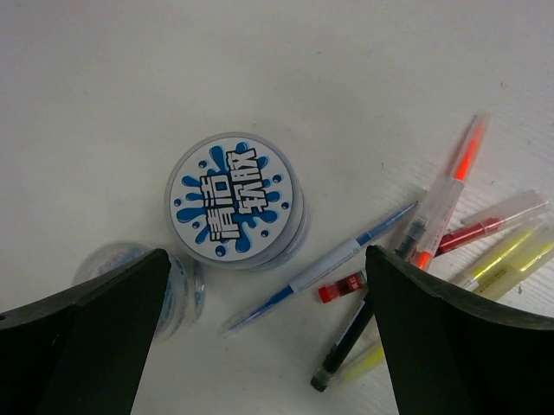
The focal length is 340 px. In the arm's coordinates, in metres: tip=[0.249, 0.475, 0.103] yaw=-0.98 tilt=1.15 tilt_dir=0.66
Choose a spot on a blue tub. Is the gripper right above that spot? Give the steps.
Blue tub: at (234, 201)
Spot straight below the gripper: (267, 254)
Gap right in the image ≈ -0.014 m
Gap up in the image ≈ 0.024 m
Image right, in the arm's axes = (cos(yaw), sin(yaw)) = (cos(-0.98), sin(-0.98)) = (0.557, -0.830)
Image up, in the arm's axes = (-sin(yaw), cos(yaw)) = (0.830, 0.557)
Move = gap right × image right + gap up × image up = -0.014 × (0.557, -0.830) + 0.024 × (0.830, 0.557) = (0.012, 0.025) m
Target = tip + move = (0.249, 0.475) + (0.012, 0.025) = (0.261, 0.500) m
Distance to move = √(0.012² + 0.025²) = 0.028 m
Lined up (within 0.02 m)? 0.028 ≥ 0.02, so no
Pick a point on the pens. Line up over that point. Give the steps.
Pens: at (433, 233)
Spot straight below the gripper: (267, 254)
Gap right in the image ≈ 0.084 m
Gap up in the image ≈ 0.015 m
Image right, in the arm's axes = (cos(yaw), sin(yaw)) = (cos(-0.98), sin(-0.98)) = (0.557, -0.830)
Image up, in the arm's axes = (-sin(yaw), cos(yaw)) = (0.830, 0.557)
Move = gap right × image right + gap up × image up = 0.084 × (0.557, -0.830) + 0.015 × (0.830, 0.557) = (0.059, -0.061) m
Target = tip + move = (0.249, 0.475) + (0.059, -0.061) = (0.308, 0.414) m
Distance to move = √(0.059² + (-0.061)²) = 0.085 m
Lined up to begin with (within 0.02 m)? 0.085 ≥ 0.02, so no
